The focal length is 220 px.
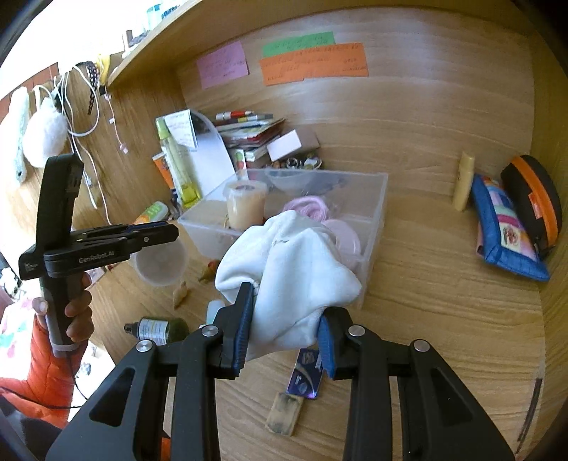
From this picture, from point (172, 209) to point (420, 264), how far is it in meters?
0.499

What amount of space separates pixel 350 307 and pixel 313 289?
145mm

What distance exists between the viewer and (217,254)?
30.5 centimetres

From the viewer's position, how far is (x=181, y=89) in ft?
1.500

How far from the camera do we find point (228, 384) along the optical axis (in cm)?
17.4

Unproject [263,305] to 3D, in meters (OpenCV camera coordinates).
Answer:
(-0.008, 0.032, 0.095)

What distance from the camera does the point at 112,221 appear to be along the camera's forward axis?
1.311 ft

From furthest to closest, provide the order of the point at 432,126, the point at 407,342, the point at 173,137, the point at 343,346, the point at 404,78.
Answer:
the point at 173,137
the point at 432,126
the point at 404,78
the point at 407,342
the point at 343,346

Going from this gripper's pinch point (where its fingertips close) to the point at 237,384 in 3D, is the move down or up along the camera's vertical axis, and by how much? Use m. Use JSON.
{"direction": "down", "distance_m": 0.107}

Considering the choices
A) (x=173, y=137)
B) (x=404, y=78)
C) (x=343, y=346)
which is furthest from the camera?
(x=173, y=137)

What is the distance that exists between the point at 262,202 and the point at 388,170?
245 millimetres

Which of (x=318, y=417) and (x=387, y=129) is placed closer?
(x=318, y=417)

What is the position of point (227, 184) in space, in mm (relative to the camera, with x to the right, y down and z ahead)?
(-82, -80, 332)

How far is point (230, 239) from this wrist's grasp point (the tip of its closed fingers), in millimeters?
137

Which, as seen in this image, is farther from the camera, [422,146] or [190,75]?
[190,75]

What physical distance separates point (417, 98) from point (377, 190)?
182mm

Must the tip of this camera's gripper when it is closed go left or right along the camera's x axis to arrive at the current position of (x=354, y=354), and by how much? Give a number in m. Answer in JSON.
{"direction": "right", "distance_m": 0.025}

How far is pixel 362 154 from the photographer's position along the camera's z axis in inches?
14.64

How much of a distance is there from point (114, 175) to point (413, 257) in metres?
0.585

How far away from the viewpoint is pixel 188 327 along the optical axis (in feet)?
0.768

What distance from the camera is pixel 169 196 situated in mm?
523

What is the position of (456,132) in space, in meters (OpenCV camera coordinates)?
(0.291, -0.171, 0.245)

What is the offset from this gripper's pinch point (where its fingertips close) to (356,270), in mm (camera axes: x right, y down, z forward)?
(63, -7, 47)

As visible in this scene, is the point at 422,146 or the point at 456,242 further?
the point at 422,146

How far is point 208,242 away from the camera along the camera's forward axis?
0.950ft

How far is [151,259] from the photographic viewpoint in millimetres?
200

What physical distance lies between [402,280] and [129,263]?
464 millimetres
